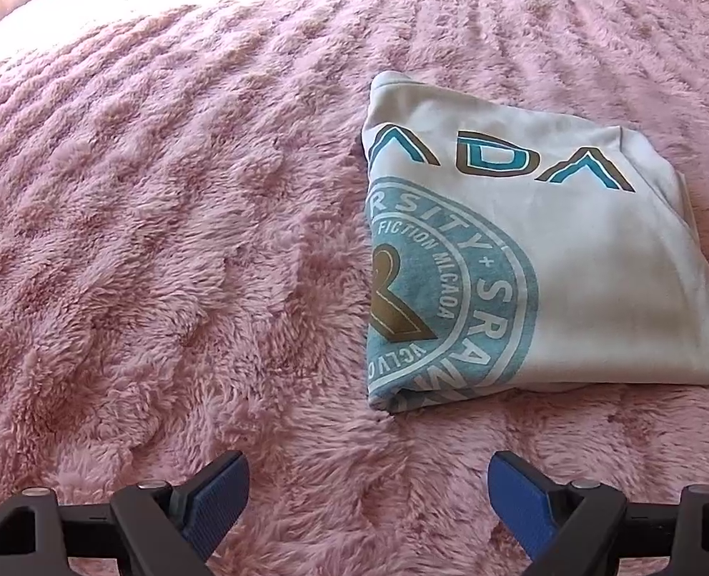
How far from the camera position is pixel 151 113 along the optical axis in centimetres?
51.7

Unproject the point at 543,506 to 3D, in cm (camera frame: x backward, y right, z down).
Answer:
(-9.7, 3.8, 4.4)

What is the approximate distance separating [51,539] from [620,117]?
0.587 metres

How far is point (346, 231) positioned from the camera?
0.375 metres

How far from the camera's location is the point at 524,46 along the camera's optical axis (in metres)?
0.640

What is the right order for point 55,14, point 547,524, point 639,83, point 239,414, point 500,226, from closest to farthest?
point 547,524 → point 239,414 → point 500,226 → point 639,83 → point 55,14

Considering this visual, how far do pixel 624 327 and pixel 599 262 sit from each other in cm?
4.2

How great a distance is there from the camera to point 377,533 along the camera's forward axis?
23.0 centimetres

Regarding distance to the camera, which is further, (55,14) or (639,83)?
(55,14)

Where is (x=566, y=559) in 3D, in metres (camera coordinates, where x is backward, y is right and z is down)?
(-0.069, 0.032, 0.041)

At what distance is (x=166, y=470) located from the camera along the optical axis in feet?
0.835

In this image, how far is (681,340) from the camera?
0.285 metres

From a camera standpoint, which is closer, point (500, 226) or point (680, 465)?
point (680, 465)

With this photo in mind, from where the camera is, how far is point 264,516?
237mm

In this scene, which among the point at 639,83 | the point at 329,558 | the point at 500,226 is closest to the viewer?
the point at 329,558

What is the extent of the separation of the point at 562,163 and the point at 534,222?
0.091m

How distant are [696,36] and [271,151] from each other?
2.932ft

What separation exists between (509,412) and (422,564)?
0.096m

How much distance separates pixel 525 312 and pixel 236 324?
6.70 inches

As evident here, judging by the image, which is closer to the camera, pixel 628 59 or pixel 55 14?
pixel 628 59

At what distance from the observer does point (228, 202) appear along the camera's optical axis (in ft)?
1.319

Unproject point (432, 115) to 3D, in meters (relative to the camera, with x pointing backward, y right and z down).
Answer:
(-0.454, 0.067, -0.153)

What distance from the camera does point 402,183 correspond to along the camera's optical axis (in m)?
0.354
